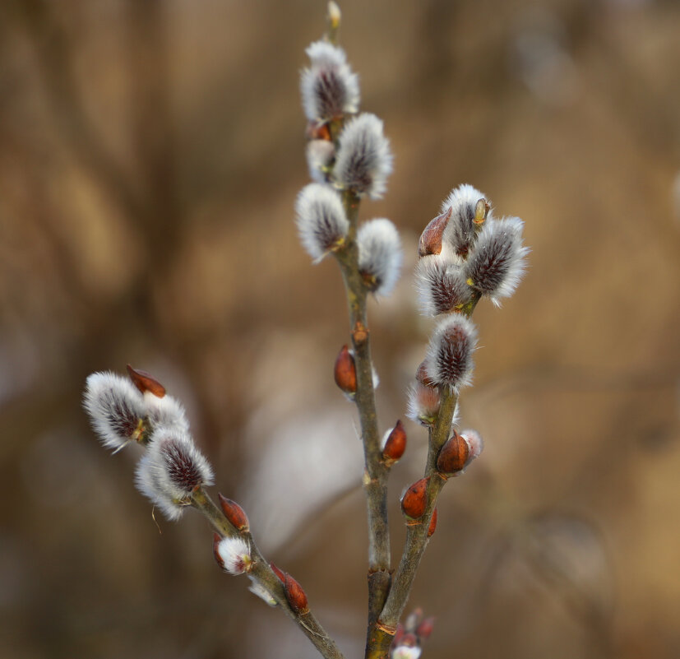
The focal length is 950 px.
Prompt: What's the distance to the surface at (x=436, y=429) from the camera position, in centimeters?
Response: 19 cm.

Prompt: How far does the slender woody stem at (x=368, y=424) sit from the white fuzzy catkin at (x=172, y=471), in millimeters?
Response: 41 mm.

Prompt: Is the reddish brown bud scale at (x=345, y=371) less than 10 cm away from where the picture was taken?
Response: No.

